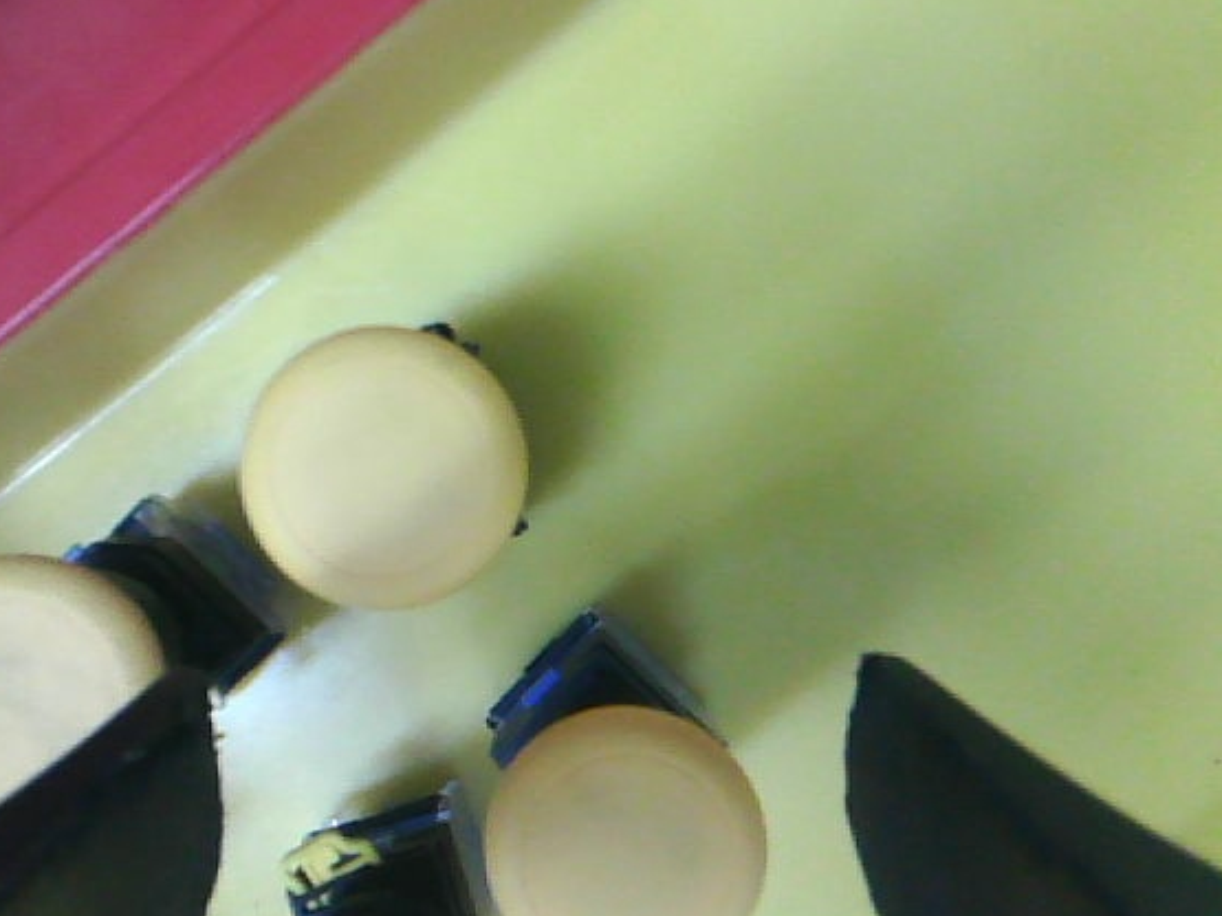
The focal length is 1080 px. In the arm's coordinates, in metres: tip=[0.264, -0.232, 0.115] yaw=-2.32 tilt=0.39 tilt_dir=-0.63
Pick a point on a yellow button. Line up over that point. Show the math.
Yellow button: at (626, 822)
Going straight down, the gripper lands at: (575, 632)
Gap right in the image ≈ 0.008 m
Gap up in the image ≈ -0.017 m
Image right, in the arm's axes = (cos(yaw), sin(yaw)) = (cos(-2.32), sin(-2.32)) = (-0.681, -0.732)
Image up, in the arm's axes = (-sin(yaw), cos(yaw)) = (0.732, -0.681)
Move = gap right × image right + gap up × image up = 0.008 × (-0.681, -0.732) + (-0.017) × (0.732, -0.681) = (-0.018, 0.006) m
Target = tip + move = (0.264, -0.232) + (-0.018, 0.006) = (0.246, -0.226) m
Length of the move = √((-0.018)² + 0.006²) = 0.019 m
Lined up before the move (within 0.02 m)? 0.019 < 0.02, so yes
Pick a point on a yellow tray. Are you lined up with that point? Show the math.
Yellow tray: at (835, 254)
Going straight down, the gripper lands at: (575, 632)
Gap right in the image ≈ 0.054 m
Gap up in the image ≈ 0.072 m
Image right, in the arm's axes = (cos(yaw), sin(yaw)) = (cos(-2.32), sin(-2.32)) = (-0.681, -0.732)
Image up, in the arm's axes = (-sin(yaw), cos(yaw)) = (0.732, -0.681)
Move = gap right × image right + gap up × image up = 0.054 × (-0.681, -0.732) + 0.072 × (0.732, -0.681) = (0.016, -0.089) m
Target = tip + move = (0.264, -0.232) + (0.016, -0.089) = (0.280, -0.321) m
Length of the move = √(0.016² + (-0.089)²) = 0.090 m
Lined up (within 0.02 m)? 0.090 ≥ 0.02, so no
